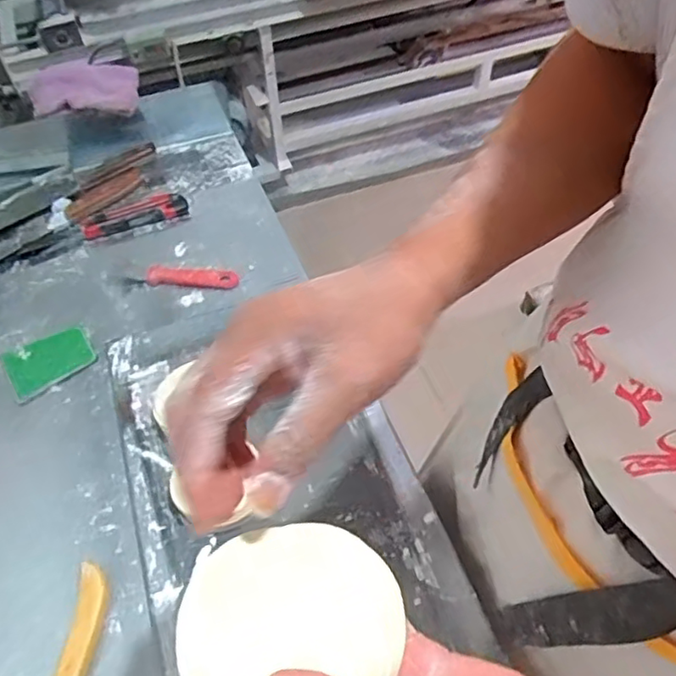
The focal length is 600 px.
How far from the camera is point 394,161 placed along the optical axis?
259.6 cm

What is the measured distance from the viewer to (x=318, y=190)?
2.311 m

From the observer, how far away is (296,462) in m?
0.269

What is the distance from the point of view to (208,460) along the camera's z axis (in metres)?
0.264

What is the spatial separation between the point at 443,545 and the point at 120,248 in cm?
57.5

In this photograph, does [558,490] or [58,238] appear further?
[58,238]

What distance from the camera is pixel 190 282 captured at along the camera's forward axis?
788mm

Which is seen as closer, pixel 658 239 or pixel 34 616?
pixel 658 239

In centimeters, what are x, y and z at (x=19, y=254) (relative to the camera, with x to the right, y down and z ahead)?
(-43.3, -11.4, 81.2)

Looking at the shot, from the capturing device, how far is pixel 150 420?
64.7 centimetres

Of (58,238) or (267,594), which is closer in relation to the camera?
(267,594)

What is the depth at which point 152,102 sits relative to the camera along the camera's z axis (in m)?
0.918

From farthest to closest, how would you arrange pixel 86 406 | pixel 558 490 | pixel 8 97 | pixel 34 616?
pixel 8 97
pixel 86 406
pixel 34 616
pixel 558 490

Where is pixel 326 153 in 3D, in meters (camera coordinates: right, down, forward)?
(-0.044, -0.727, 2.348)

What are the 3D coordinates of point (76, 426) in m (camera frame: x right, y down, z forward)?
(-0.290, 0.098, 0.668)

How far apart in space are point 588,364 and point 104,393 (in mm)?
542

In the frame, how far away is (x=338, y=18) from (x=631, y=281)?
5.946 feet

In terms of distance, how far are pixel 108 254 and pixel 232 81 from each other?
1279mm

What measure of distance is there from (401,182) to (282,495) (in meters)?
2.330

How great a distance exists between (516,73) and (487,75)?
7.01 inches

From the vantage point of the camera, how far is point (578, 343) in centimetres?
31.8

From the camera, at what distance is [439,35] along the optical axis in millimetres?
2500

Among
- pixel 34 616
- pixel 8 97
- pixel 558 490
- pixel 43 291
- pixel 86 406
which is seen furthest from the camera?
pixel 8 97
